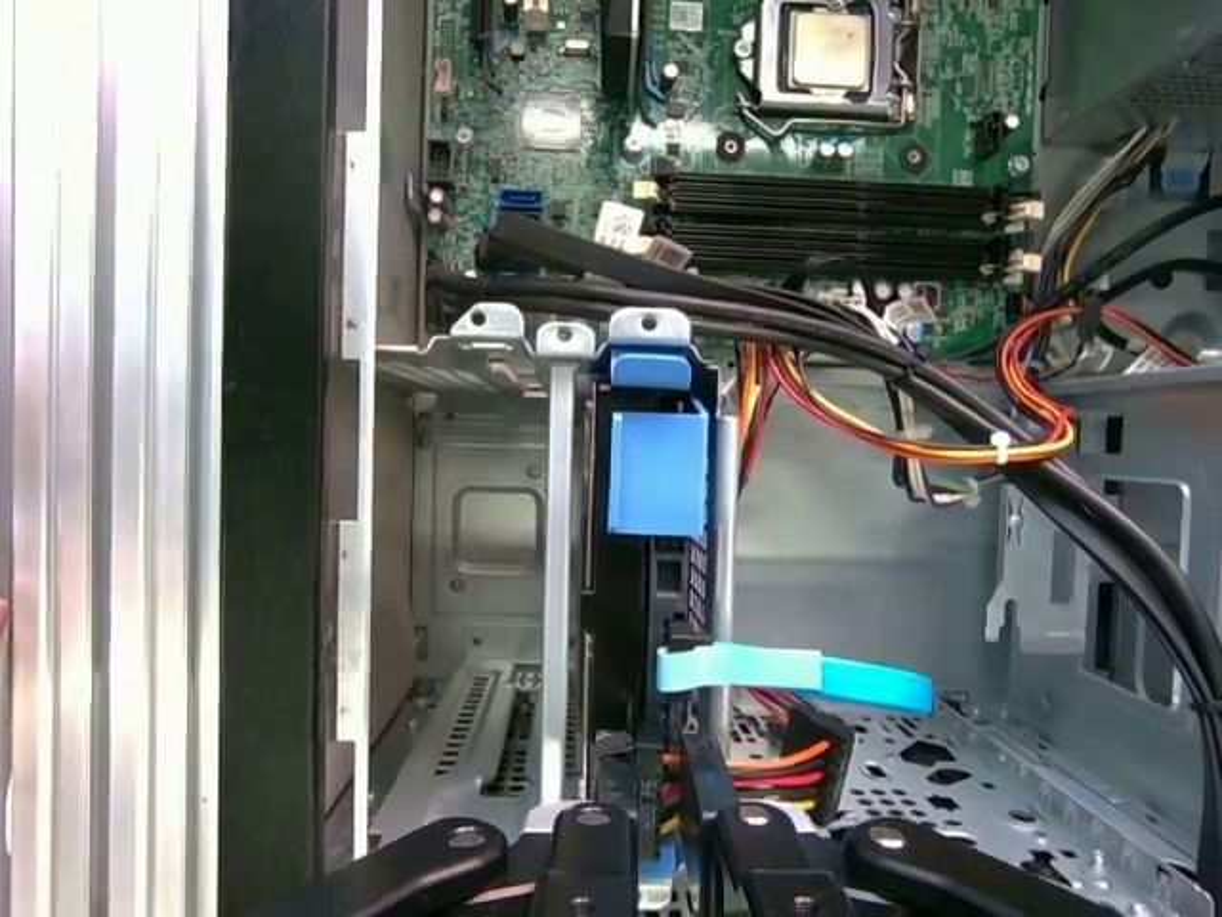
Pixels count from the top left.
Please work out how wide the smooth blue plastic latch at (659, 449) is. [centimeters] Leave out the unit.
2

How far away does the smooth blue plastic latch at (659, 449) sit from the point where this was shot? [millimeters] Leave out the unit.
161

